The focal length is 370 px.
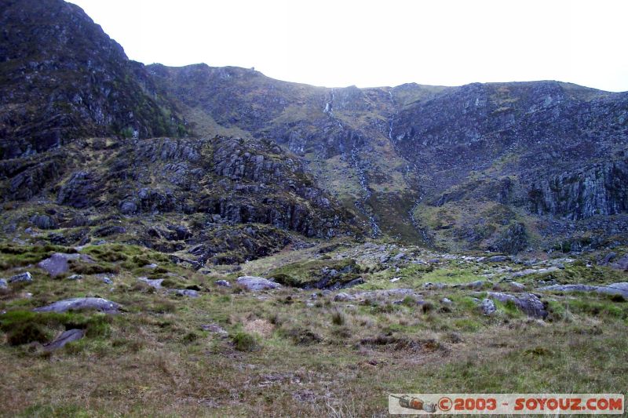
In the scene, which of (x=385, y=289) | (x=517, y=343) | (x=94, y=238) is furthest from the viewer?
(x=94, y=238)

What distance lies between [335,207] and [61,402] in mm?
61827

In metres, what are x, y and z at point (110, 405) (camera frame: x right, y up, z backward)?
(-5.15, -4.98, -9.32)

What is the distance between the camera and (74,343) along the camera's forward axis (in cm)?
1372

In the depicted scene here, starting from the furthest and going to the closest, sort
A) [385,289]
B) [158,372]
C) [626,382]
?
[385,289] > [158,372] > [626,382]

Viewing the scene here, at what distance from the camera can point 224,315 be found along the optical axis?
2062 centimetres

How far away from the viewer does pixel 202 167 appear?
230 feet

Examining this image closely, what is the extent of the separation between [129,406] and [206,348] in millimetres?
5807

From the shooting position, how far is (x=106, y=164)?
67812mm

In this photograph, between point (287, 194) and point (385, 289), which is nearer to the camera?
point (385, 289)

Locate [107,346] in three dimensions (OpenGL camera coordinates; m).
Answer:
(-7.88, -5.25, -14.10)

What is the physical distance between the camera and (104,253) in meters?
31.4

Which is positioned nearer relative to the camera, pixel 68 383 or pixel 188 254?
pixel 68 383

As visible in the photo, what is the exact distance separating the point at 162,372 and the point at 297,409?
5.42 m

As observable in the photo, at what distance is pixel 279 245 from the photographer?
55094mm

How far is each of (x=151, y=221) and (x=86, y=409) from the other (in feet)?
160

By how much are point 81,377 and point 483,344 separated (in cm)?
1452

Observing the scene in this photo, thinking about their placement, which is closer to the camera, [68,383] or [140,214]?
[68,383]

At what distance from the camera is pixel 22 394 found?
388 inches

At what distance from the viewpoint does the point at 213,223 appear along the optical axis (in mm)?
57281

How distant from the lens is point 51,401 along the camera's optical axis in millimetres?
9359

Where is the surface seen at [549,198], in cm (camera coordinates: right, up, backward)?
(4975, 232, -7775)

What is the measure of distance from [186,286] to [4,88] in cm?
8383
